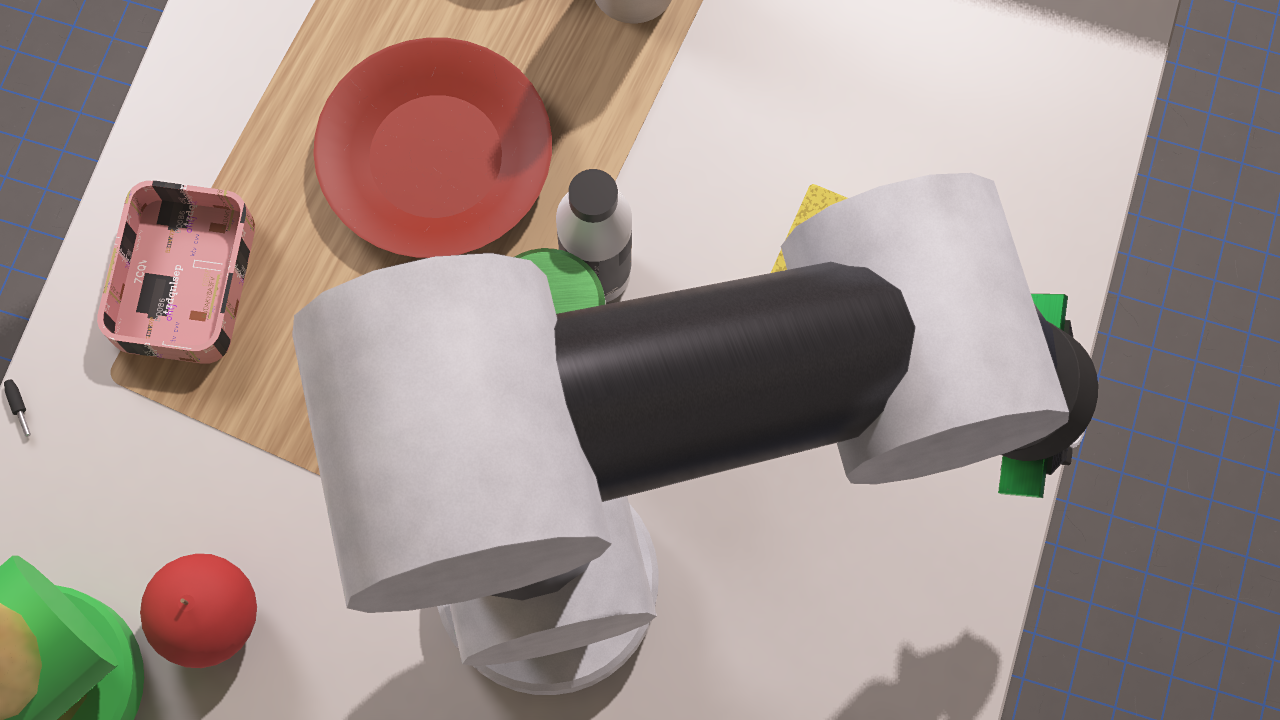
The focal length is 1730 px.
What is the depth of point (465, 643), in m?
0.916
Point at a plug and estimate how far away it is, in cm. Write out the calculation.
Pixel: (16, 404)
Opposite edges: (7, 380), (28, 436)
Apparent span = √((28 − 7)² + (436 − 380)²) = 60 px
Actual span ≈ 4.1 cm
Depth = focal length × actual span ÷ apparent span = 1730 × 4.1 ÷ 60 = 118.2 cm
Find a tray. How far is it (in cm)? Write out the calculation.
Pixel: (177, 272)
Opposite edges: (158, 356), (195, 186)
Apparent span = √((195 − 158)² + (356 − 186)²) = 174 px
Actual span ≈ 12.0 cm
Depth = focal length × actual span ÷ apparent span = 1730 × 12.0 ÷ 174 = 119.3 cm
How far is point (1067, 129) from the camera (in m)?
1.218
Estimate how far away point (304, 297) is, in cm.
117.5
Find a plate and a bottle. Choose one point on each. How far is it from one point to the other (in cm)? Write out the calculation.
Plate: pixel (432, 147), depth ≈ 120.3 cm
Bottle: pixel (598, 228), depth ≈ 106.1 cm
Offset in the image plane ≈ 13.7 cm
Depth offset = 120.3 − 106.1 = 14.2 cm
Total distance = √(offset in the image plane² + depth offset²) = √(13.7² + 14.2²) = 19.7 cm
